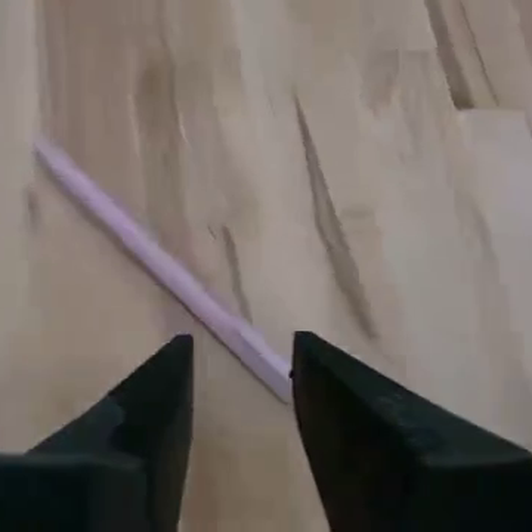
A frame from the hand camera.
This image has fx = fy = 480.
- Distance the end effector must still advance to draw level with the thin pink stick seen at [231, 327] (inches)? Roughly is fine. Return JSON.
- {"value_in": 2}
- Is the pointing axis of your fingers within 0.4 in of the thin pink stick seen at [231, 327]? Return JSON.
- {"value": false}
